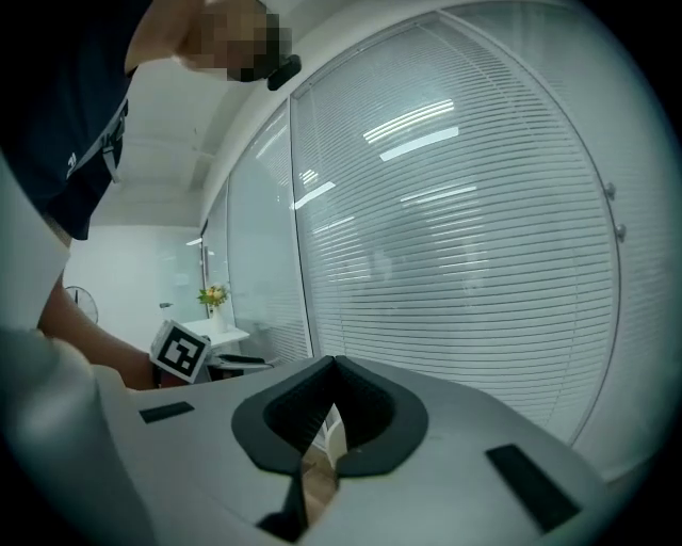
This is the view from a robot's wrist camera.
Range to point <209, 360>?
18.0 centimetres
